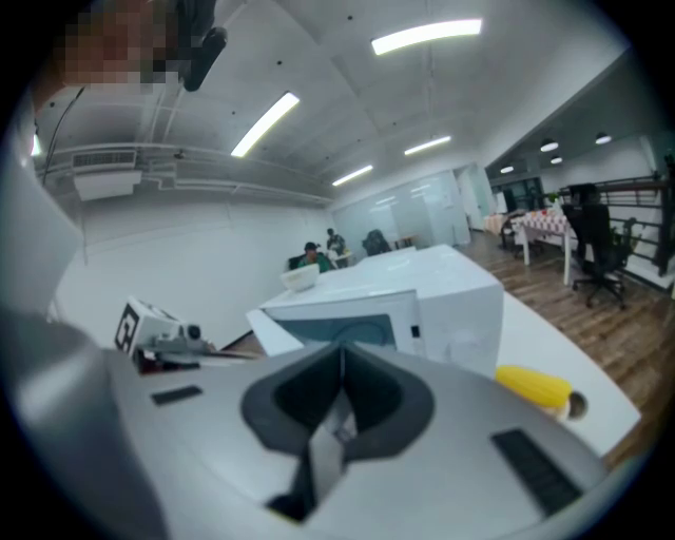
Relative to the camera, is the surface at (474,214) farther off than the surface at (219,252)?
yes
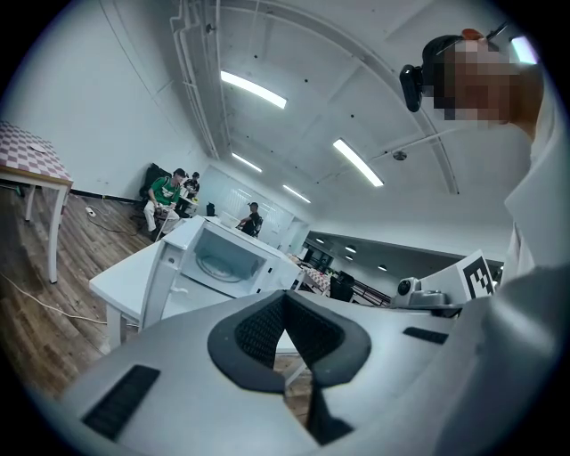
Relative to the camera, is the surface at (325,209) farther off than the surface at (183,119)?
yes
